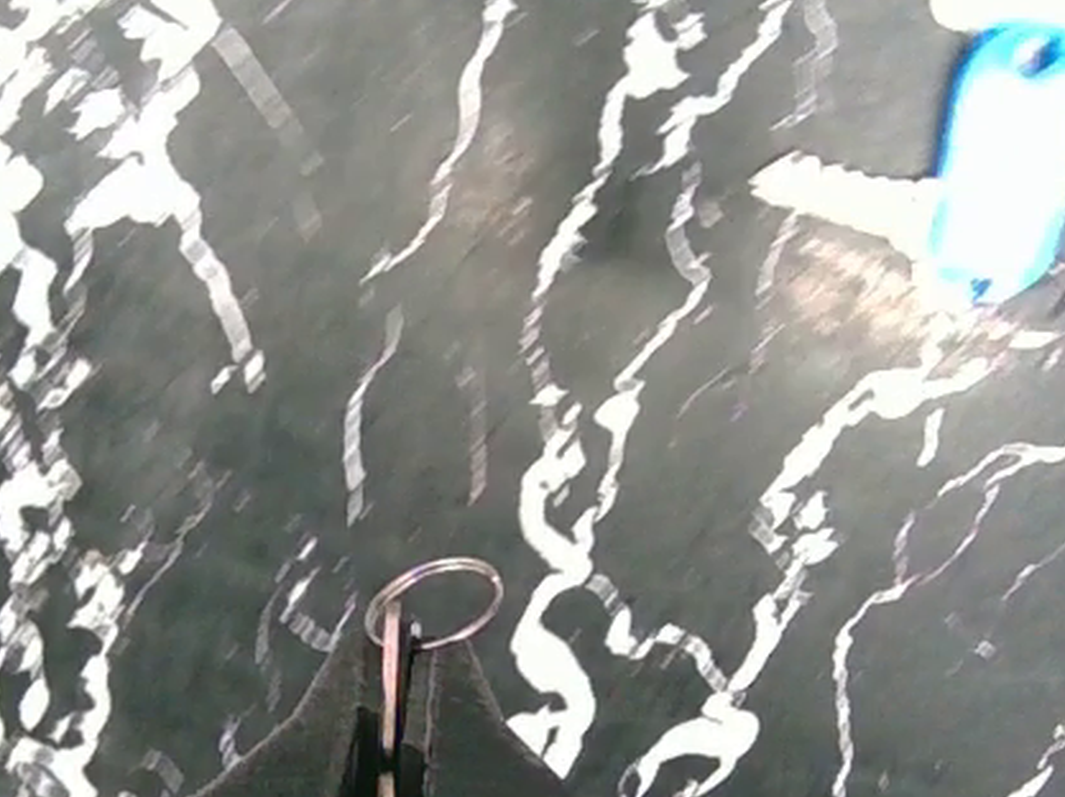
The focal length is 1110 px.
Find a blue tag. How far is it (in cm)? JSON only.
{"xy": [1030, 77], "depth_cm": 18.4}
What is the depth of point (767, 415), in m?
0.228
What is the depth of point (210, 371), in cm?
24.6
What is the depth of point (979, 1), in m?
0.181
